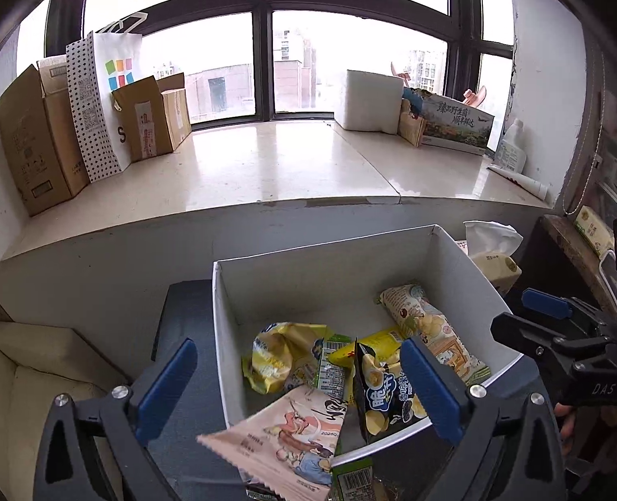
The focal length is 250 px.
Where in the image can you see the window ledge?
(264, 166)

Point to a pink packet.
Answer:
[288, 431]

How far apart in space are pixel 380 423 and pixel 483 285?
7.57 inches

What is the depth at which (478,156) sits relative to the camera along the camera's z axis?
0.622 meters

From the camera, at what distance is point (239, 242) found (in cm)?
34.4

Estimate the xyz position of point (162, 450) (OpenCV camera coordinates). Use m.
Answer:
(-0.168, 0.226, 0.175)

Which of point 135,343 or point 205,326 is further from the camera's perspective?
point 135,343

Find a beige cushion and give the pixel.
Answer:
[31, 391]

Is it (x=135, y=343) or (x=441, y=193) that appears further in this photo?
(x=135, y=343)

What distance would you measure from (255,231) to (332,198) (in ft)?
0.378

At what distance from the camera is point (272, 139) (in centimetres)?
54.1

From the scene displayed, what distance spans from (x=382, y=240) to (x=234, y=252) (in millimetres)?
209

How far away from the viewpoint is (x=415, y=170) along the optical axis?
0.431m

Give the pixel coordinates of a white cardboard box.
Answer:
[220,310]

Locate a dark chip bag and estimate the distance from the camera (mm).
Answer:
(385, 395), 202 mm

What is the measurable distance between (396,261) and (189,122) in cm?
72.9

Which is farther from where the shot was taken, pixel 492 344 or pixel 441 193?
pixel 441 193

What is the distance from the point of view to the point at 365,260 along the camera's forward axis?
11.83 inches

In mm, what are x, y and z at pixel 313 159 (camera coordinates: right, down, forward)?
(10, -169, 437)

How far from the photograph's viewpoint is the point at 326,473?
0.346 ft

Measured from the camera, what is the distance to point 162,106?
0.431m

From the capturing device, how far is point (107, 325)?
411mm

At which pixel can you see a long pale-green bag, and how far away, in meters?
(425, 330), 0.259 meters
